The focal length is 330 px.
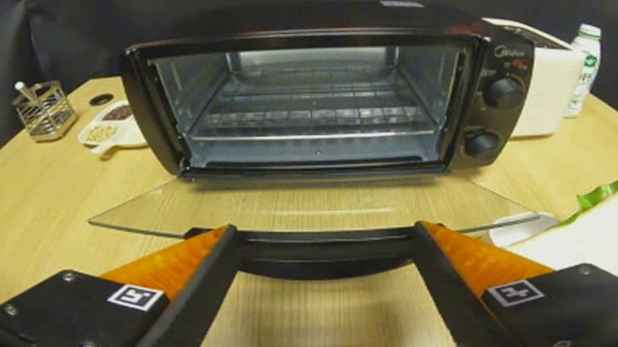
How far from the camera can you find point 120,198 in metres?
0.352

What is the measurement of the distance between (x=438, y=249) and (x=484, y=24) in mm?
264

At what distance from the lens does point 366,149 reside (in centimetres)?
36.0

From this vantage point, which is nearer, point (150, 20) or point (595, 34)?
point (595, 34)

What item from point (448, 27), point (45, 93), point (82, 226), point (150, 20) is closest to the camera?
point (448, 27)

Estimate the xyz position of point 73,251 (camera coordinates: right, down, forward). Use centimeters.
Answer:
(-25.0, 11.0, 27.7)

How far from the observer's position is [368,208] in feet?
1.066

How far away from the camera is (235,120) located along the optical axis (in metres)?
0.385

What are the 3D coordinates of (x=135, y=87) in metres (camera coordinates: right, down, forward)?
(-0.158, -0.082, 0.257)

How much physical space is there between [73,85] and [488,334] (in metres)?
1.205

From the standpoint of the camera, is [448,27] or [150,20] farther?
[150,20]

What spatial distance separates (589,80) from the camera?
35.7 cm

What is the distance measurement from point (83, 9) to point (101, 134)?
1.894 feet

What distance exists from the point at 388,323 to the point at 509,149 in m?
0.312

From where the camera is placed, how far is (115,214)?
328mm

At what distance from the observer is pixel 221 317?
9.14 inches

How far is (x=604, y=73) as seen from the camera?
61.4 centimetres

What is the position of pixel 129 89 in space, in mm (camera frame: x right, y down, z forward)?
(-165, -80, 258)

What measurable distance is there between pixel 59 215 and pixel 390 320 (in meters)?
0.381

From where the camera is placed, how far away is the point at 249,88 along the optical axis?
0.456m

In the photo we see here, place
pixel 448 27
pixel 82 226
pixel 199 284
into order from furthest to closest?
pixel 82 226
pixel 448 27
pixel 199 284

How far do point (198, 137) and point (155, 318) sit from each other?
0.948 ft
